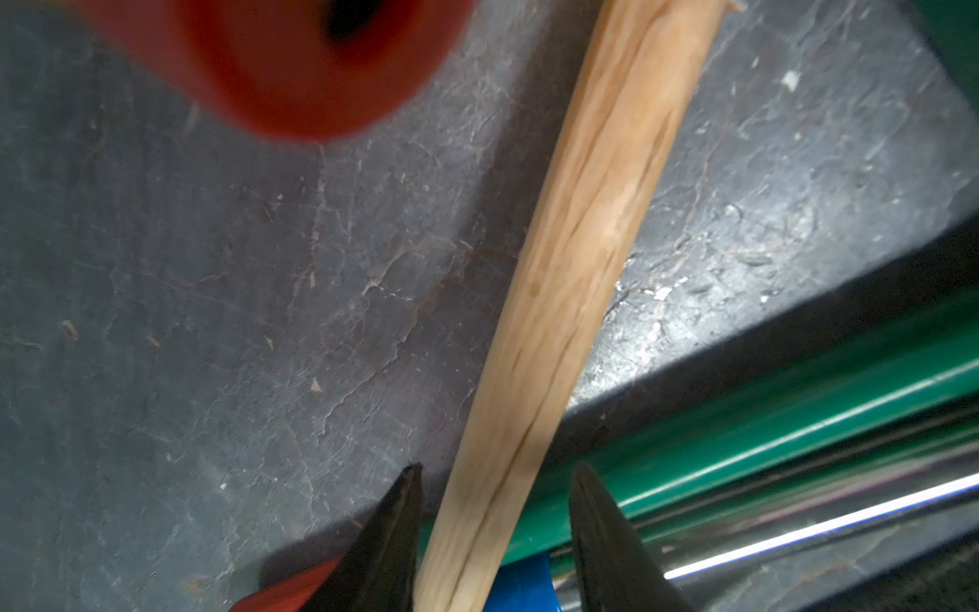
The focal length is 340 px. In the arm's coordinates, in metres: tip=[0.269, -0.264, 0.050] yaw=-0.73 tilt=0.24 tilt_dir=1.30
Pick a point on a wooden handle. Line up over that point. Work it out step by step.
Wooden handle: at (650, 39)
Spot straight below the gripper: (493, 484)
Gap right in the image ≈ 0.033 m
Gap up in the image ≈ 0.104 m
Image right, in the arm's axes = (cos(yaw), sin(yaw)) = (cos(-0.73), sin(-0.73)) = (0.745, -0.667)
Image up, in the arm's axes = (-sin(yaw), cos(yaw)) = (0.667, 0.745)
Move = gap right × image right + gap up × image up = 0.033 × (0.745, -0.667) + 0.104 × (0.667, 0.745) = (0.094, 0.055) m
New position = tip + move = (0.269, -0.264) + (0.094, 0.055) = (0.363, -0.209) m
Length of the move = √(0.094² + 0.055²) = 0.109 m
Already lined up (within 0.02 m)? 0.109 ≥ 0.02, so no
